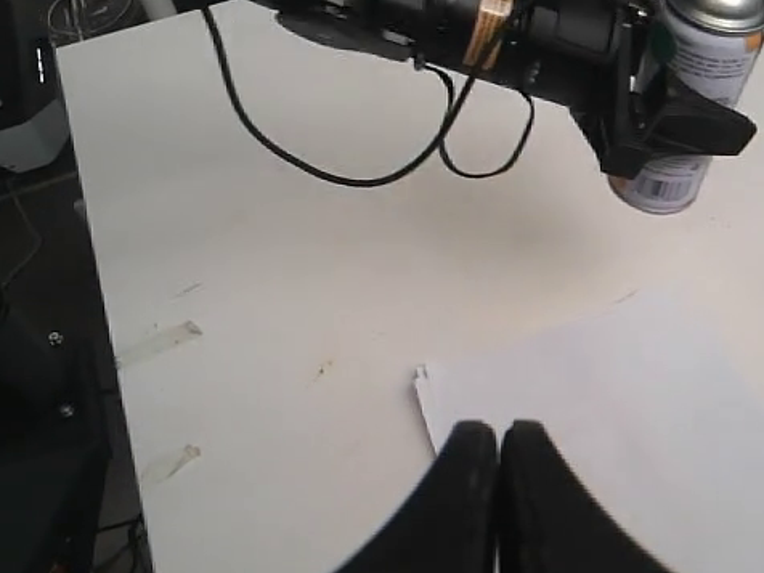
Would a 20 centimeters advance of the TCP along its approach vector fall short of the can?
Yes

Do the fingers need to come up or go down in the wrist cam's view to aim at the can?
up

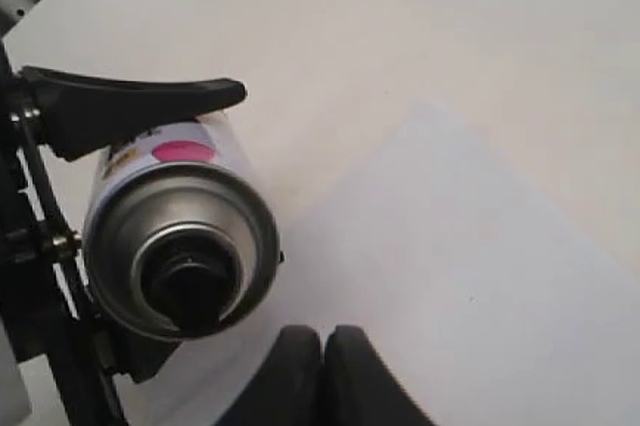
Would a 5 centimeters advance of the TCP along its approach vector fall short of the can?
Yes

